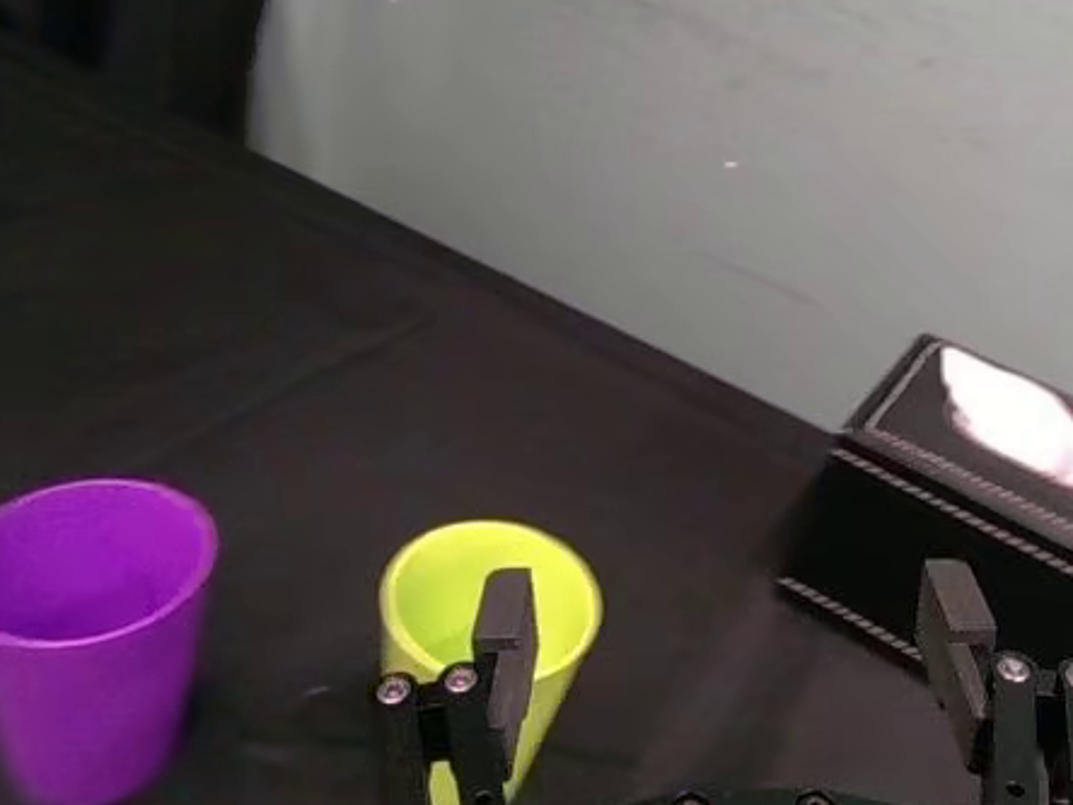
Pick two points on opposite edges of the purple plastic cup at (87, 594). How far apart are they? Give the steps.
Real size ≈ 9.4 cm
Edge pixels: (48, 489), (156, 773)
Apparent size = √((156 − 48)² + (773 − 489)²) = 304 px
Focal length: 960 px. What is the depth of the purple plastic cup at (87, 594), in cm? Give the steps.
Depth = focal length × real size / apparent size = 960 × 9.4 / 304 = 29.7 cm
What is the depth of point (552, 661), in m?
0.299
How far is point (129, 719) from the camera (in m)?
0.266
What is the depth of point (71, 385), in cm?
44.3
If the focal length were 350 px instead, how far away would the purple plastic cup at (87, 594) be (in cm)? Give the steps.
Depth = focal length × real size / apparent size = 350 × 9.4 / 304 = 10.8 cm
